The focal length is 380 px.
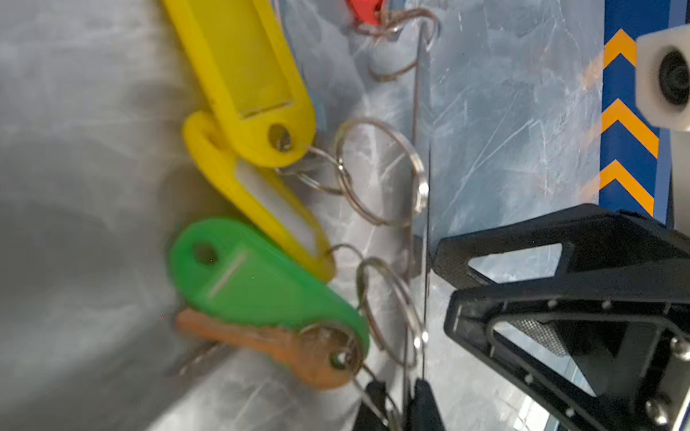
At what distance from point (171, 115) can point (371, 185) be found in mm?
67

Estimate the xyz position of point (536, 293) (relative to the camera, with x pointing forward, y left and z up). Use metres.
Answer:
(0.116, -0.060, -0.023)

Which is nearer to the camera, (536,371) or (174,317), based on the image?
(174,317)

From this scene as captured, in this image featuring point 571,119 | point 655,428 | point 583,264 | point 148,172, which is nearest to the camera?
point 148,172

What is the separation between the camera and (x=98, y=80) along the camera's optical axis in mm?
77

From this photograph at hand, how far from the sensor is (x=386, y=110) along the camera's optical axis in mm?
134

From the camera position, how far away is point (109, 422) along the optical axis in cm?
9.0

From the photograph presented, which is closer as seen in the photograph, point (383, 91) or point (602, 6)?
point (383, 91)

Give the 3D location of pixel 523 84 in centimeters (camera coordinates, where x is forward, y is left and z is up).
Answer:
(21.9, -11.0, 7.6)

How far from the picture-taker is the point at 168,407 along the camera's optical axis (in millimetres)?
98

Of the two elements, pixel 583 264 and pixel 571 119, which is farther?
pixel 571 119

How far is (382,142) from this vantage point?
0.441 ft

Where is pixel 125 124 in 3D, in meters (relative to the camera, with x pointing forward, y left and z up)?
(0.081, 0.042, 0.017)

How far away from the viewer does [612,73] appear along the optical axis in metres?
0.45

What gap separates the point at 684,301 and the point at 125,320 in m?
0.14

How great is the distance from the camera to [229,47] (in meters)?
0.08

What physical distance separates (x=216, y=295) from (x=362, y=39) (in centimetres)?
8.2

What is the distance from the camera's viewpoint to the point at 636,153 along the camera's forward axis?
473mm

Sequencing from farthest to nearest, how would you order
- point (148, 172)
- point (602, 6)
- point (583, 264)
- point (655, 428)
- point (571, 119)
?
1. point (602, 6)
2. point (571, 119)
3. point (583, 264)
4. point (655, 428)
5. point (148, 172)

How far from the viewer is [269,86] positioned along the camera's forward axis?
0.09m

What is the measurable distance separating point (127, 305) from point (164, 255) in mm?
11

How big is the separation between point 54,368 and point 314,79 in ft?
0.27

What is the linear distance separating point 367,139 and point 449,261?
0.226 feet
